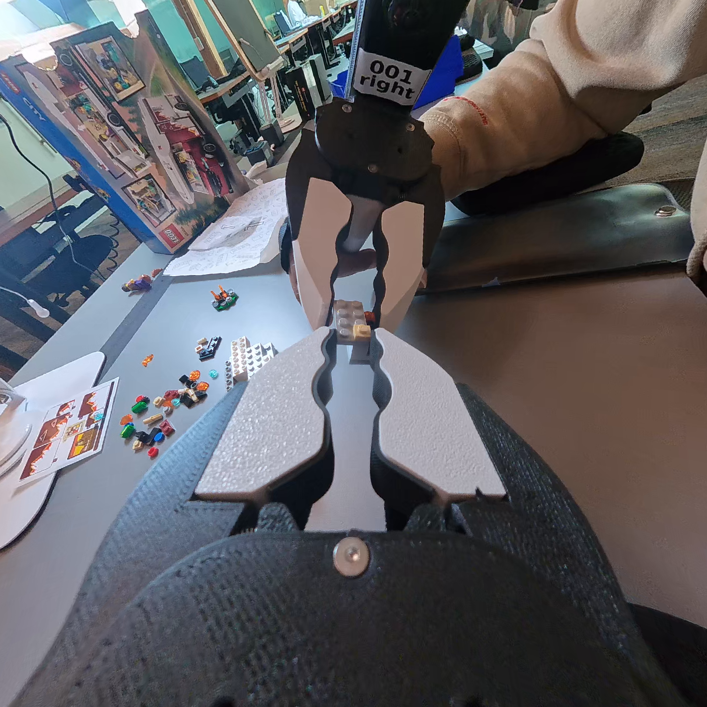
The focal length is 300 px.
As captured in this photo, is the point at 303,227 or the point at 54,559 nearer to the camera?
the point at 303,227

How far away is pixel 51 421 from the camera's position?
0.317 metres

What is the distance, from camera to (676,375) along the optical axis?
0.571 ft

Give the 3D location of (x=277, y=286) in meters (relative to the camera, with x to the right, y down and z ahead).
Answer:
(-0.092, -0.082, 0.362)

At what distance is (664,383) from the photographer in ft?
0.570

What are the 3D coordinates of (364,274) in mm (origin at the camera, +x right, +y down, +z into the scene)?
(12, -87, 325)

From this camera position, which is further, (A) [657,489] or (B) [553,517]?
(A) [657,489]

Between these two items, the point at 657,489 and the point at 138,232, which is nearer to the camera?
the point at 657,489

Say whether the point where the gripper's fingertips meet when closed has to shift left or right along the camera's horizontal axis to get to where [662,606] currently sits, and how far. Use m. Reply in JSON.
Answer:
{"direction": "right", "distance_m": 0.129}

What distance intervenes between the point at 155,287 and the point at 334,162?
1.382 ft

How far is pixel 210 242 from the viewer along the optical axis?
475mm

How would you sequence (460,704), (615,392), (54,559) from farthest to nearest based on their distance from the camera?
(54,559) → (615,392) → (460,704)

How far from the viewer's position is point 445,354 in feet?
0.760

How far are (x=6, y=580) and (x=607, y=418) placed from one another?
431mm

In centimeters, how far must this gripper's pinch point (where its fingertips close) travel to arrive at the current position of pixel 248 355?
16.1

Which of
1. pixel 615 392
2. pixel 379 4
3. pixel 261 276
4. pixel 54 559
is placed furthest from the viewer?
pixel 261 276

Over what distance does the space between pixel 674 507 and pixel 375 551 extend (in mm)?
177

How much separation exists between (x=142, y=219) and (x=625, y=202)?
2.049ft

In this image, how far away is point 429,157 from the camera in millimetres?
183

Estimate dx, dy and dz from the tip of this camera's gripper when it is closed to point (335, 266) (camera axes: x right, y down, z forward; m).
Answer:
(-0.009, -0.039, 0.018)

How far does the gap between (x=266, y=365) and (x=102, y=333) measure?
46.1 cm

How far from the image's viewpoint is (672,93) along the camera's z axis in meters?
1.685

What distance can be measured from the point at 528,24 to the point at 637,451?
0.984 m

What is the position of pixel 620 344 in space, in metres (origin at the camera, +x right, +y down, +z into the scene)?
(0.176, -0.006, 0.196)

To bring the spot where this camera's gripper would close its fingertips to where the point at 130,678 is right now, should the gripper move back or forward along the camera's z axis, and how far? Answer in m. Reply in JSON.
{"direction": "back", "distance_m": 0.106}

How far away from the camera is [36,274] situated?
166.7cm

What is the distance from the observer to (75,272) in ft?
5.851
